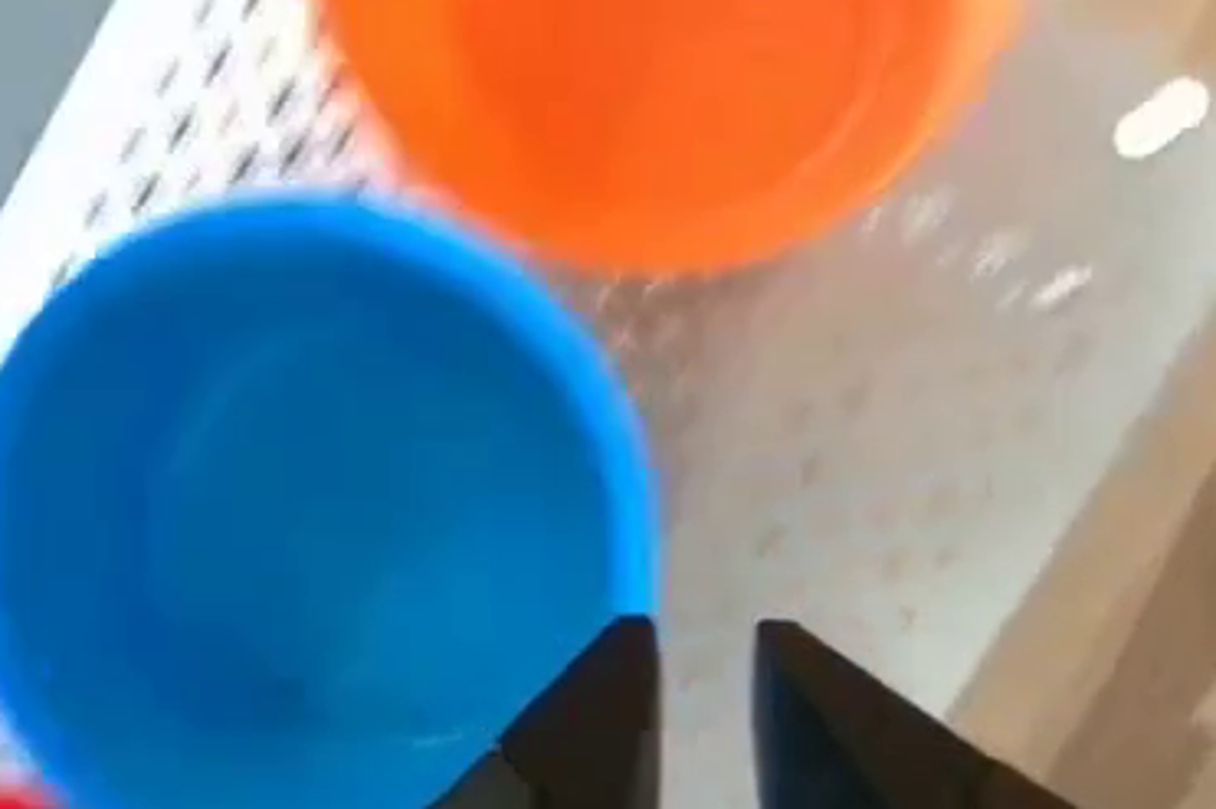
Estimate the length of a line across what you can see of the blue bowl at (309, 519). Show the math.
Actual size ≈ 12.1 cm
Edges: (25, 739), (540, 288)
Size in pixels = sqrt((540 - 25)^2 + (739 - 288)^2) = 685 px
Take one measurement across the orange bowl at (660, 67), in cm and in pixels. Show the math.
Actual size ≈ 10.5 cm
Edges: (358, 81), (978, 81)
Size in pixels = 978 - 358 = 620 px
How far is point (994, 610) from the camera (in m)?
0.221
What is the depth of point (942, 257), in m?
0.217
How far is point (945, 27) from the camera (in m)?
0.178
